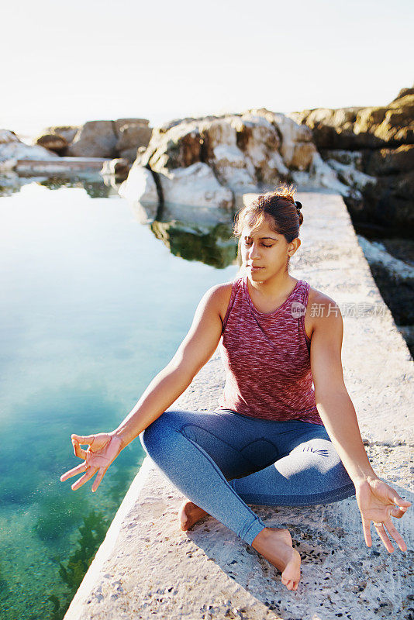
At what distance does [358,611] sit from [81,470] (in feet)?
3.02

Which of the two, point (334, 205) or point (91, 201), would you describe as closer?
point (334, 205)

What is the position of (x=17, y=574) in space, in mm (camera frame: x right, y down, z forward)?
(-782, 1093, 1991)

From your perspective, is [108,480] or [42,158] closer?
[108,480]

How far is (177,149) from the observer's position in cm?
998

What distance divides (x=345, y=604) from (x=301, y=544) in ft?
0.77

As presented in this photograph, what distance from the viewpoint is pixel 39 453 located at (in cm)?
281

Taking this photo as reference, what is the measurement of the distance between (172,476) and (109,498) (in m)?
1.03

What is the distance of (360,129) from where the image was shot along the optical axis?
369 inches

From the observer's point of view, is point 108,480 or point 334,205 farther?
point 334,205

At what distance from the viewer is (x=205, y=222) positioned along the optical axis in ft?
28.9

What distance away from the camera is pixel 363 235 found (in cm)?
822

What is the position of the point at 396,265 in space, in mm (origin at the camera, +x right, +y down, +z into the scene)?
(2633, -619, 6703)

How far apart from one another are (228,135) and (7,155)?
1042 centimetres

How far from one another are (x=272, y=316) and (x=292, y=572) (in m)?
0.88

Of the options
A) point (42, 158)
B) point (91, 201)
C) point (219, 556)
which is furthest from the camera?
point (42, 158)

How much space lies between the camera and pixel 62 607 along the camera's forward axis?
6.08 ft

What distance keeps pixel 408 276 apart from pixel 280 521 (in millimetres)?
5183

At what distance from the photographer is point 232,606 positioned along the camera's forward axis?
138 cm

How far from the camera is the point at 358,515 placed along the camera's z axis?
1.74m

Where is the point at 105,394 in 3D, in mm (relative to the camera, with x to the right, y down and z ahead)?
(-723, 601, 3447)

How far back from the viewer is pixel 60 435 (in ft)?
9.79

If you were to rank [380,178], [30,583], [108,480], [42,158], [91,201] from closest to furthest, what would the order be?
[30,583] → [108,480] → [380,178] → [91,201] → [42,158]
